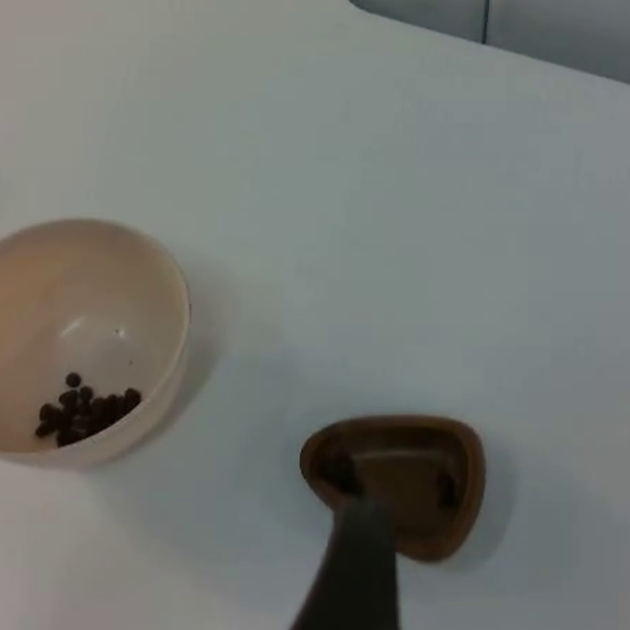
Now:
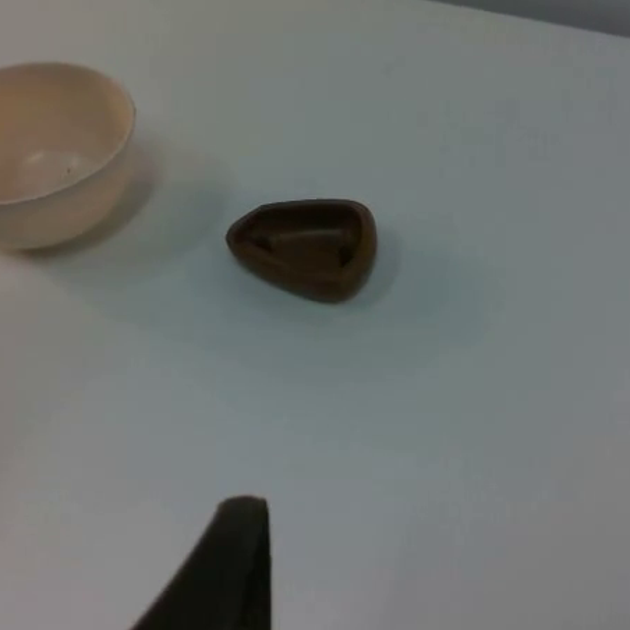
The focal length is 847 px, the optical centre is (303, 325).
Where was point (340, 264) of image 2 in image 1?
[440, 502]
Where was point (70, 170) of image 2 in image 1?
[116, 336]
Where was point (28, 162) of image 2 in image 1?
[68, 327]
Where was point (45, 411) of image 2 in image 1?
out of view
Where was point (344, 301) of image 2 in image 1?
[447, 559]
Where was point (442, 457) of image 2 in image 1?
out of view
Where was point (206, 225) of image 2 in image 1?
[276, 422]
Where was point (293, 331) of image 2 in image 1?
hidden
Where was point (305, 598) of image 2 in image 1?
out of view
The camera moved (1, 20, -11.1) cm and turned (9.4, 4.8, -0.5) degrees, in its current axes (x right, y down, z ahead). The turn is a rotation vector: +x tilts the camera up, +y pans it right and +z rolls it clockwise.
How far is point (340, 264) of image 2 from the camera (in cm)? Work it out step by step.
Match in image 1: (440, 502)
Lens distortion: small
With the camera's turn undone = (440, 502) rotated by (-9.4, -4.8, 0.5) degrees = (371, 652)
Shift in y = 652 - 264 = 388 px
Pixels from centre = 652 - 325 = 327 px
Depth = (focal length * move down - pixels from centre * move ahead) / shift = (847 * 20 - 327 * (-11.1)) / 388 = (16940 - (-3629.7)) / 388 = 20569.7 / 388 = 53.0 cm
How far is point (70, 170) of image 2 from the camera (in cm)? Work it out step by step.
Match in image 1: (116, 336)
Lens distortion: small
With the camera's turn undone = (116, 336) rotated by (-9.4, -4.8, 0.5) degrees = (36, 476)
Shift in y = 476 - 170 = 306 px
Pixels from centre = 476 - 325 = 151 px
Depth = (focal length * move down - pixels from centre * move ahead) / shift = (847 * 20 - 151 * (-11.1)) / 306 = (16940 - (-1676.1)) / 306 = 18616.1 / 306 = 60.8 cm
